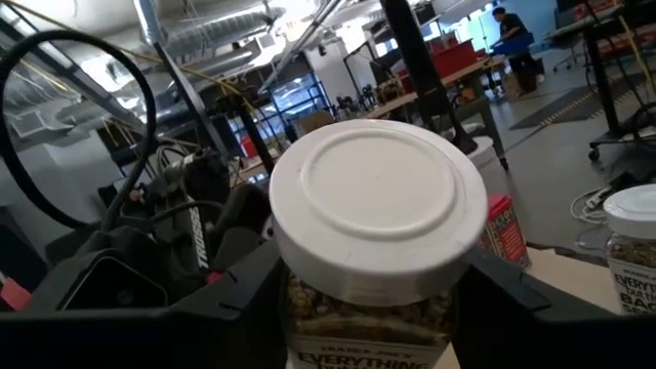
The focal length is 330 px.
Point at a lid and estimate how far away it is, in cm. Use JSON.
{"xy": [376, 188], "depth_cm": 7.3}
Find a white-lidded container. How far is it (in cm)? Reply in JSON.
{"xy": [629, 206], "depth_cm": 19.9}
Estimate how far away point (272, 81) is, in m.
5.043
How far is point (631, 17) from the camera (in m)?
2.003
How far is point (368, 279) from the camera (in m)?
0.064
